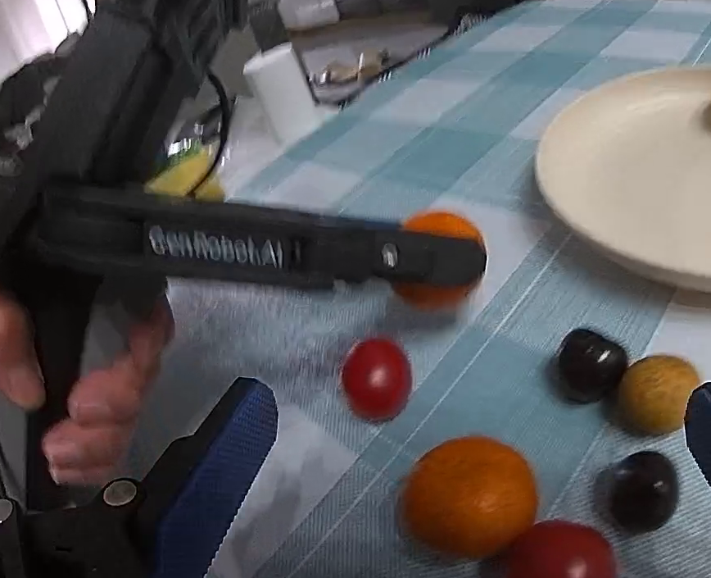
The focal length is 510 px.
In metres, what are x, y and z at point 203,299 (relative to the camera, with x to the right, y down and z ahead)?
(-0.091, 0.007, 0.289)

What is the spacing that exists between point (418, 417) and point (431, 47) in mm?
1923

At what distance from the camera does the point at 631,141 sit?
0.749 ft

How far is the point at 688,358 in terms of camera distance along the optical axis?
0.142 metres

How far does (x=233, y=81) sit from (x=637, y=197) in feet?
3.555

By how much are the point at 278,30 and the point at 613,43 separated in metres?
1.405

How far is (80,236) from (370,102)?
34.2cm

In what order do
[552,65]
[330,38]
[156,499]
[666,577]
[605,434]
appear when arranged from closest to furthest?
[156,499] < [666,577] < [605,434] < [552,65] < [330,38]

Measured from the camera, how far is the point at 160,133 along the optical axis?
14.8 cm

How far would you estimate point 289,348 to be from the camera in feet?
0.752

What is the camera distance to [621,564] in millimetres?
109

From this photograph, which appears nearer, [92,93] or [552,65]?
[92,93]

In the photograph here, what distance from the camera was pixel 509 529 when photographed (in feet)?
0.374

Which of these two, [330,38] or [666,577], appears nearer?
[666,577]

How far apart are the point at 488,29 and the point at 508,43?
65 millimetres

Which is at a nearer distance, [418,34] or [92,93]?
[92,93]

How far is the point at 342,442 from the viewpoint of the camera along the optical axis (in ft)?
0.593

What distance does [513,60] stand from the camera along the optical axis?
0.374 meters

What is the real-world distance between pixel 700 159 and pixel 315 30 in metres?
3.018

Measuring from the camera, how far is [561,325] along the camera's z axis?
0.577 feet

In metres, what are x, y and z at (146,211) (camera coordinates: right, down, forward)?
(-0.051, -0.017, 0.113)

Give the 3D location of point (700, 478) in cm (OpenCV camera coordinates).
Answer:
(9.6, 5.9, 11.3)

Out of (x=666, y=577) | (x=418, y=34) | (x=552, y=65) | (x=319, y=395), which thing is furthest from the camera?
(x=418, y=34)
